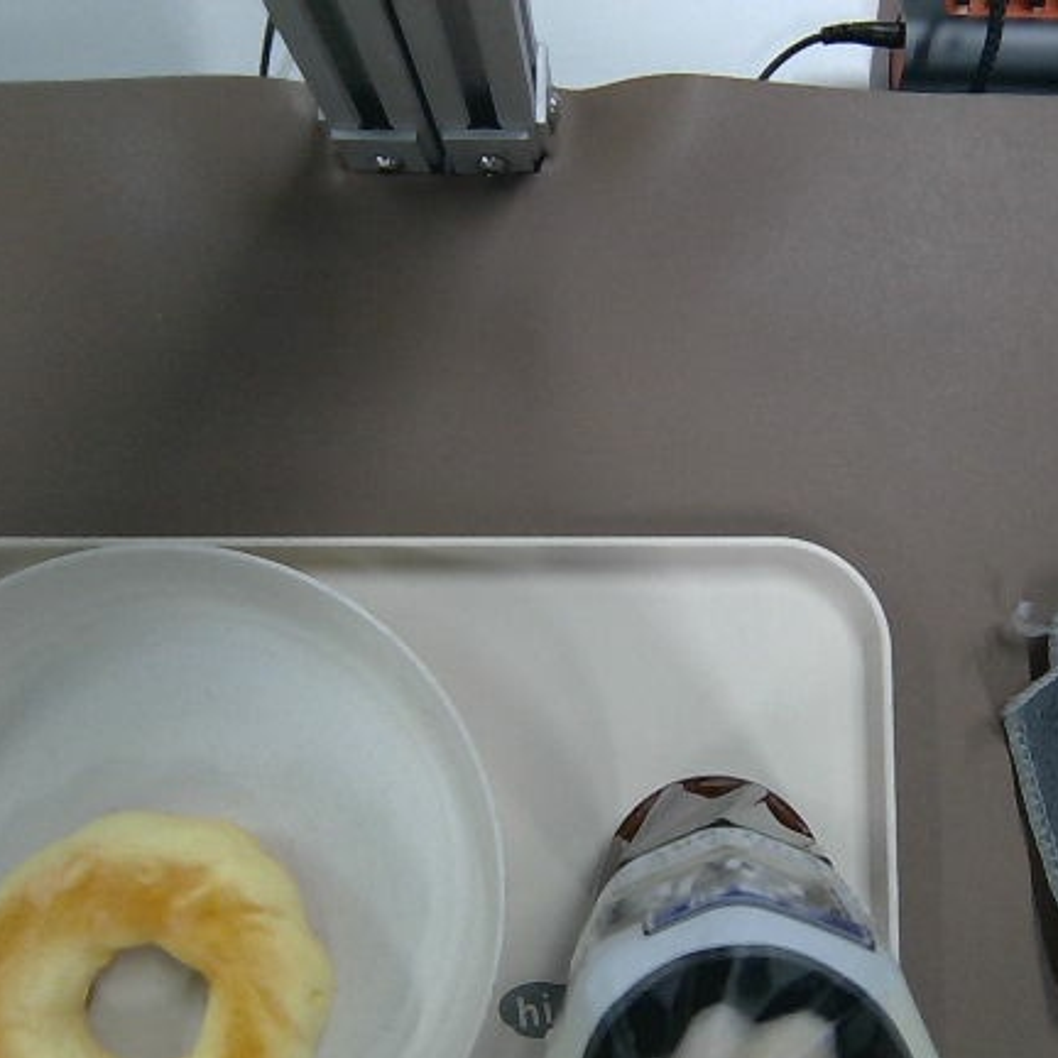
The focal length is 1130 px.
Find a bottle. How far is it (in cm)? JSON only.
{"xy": [740, 1029], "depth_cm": 19.3}
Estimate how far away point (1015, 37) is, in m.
0.438
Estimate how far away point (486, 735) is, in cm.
35.1
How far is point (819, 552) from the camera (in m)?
0.351
